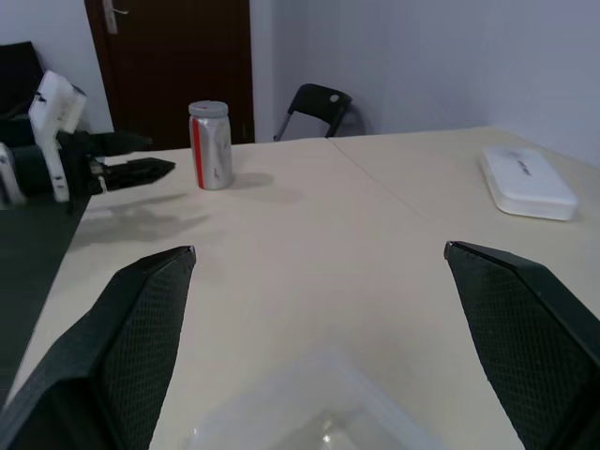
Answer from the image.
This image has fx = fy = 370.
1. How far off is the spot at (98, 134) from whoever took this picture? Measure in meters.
0.394 meters
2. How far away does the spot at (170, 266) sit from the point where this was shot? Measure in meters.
0.084 meters
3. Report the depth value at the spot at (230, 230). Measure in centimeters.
43.8 centimeters
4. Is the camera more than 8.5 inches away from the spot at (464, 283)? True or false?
False
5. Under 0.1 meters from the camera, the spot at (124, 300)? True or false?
True
